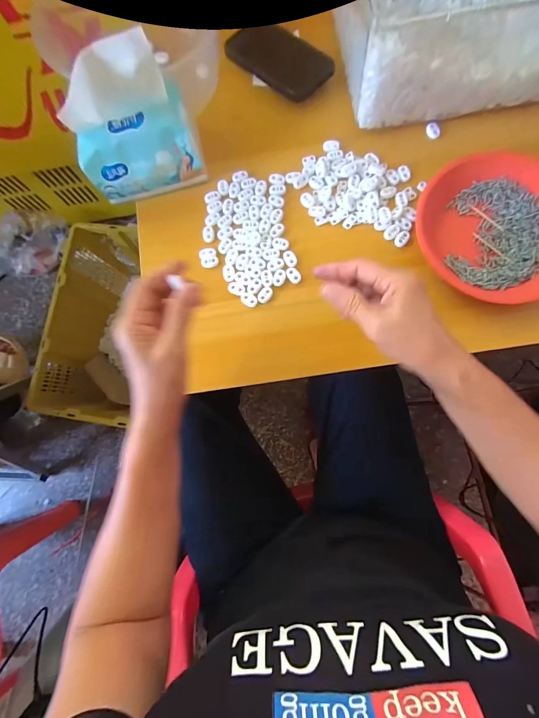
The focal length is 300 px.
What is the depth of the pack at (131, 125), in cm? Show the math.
Endpoints: (97, 40), (160, 194)
Actual span ≈ 20.3 cm
Apparent span = sqrt((160 - 97)^2 + (194 - 40)^2) = 166 px
Depth = focal length * actual span / apparent span = 300 * 20.3 / 166 = 36.7 cm
